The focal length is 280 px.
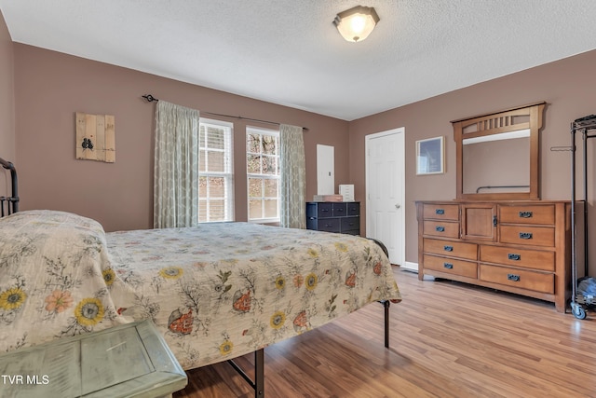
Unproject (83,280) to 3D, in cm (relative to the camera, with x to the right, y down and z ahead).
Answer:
(-72, 27, 95)

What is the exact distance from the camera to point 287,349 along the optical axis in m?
1.98

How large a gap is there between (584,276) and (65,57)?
542cm

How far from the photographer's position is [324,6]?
204 cm

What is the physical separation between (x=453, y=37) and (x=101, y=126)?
11.2 ft

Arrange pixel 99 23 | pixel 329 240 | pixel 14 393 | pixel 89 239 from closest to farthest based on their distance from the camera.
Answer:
pixel 14 393 < pixel 89 239 < pixel 329 240 < pixel 99 23

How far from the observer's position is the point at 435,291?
318 centimetres

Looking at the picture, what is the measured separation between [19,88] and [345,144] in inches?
166

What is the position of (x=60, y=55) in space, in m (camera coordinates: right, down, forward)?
(-2.24, -1.35, 2.68)

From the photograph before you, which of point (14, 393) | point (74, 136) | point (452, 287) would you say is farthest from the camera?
point (452, 287)

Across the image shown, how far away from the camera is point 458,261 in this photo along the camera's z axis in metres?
3.27

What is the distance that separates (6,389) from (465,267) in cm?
365

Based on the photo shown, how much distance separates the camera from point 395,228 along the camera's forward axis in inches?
175

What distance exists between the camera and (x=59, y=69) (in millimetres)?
2676

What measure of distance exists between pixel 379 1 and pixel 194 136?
2.35m

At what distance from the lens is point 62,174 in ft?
8.84

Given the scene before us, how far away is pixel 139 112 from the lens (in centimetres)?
309

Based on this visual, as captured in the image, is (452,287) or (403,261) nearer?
(452,287)

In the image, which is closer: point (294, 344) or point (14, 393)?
point (14, 393)

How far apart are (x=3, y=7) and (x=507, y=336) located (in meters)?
4.42

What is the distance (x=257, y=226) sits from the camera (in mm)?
2926

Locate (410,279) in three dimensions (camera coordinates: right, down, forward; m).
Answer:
(1.46, 1.04, 3.70)

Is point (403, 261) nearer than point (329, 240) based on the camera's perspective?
No
